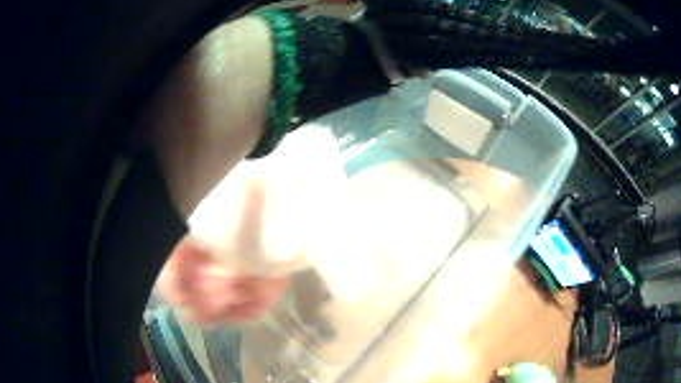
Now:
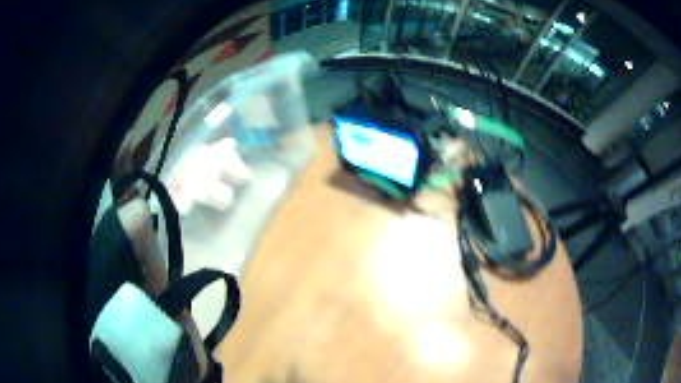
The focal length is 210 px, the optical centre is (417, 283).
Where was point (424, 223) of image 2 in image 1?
[555, 312]
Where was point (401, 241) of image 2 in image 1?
[542, 325]
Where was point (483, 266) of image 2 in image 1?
[577, 355]
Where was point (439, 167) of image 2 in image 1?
hidden
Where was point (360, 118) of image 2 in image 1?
[570, 234]
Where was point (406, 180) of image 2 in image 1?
[562, 282]
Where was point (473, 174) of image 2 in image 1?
[596, 290]
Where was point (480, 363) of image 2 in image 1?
out of view
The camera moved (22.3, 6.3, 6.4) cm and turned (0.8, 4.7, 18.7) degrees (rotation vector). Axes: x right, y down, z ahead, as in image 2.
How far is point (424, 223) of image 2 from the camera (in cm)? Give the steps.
Match in image 1: (555, 312)
Lens distortion: too large to triangulate
Depth by eye ≈ 27.9 cm
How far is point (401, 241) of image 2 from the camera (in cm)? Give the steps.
Match in image 1: (542, 325)
Lens distortion: too large to triangulate
Depth by eye ≈ 26.8 cm
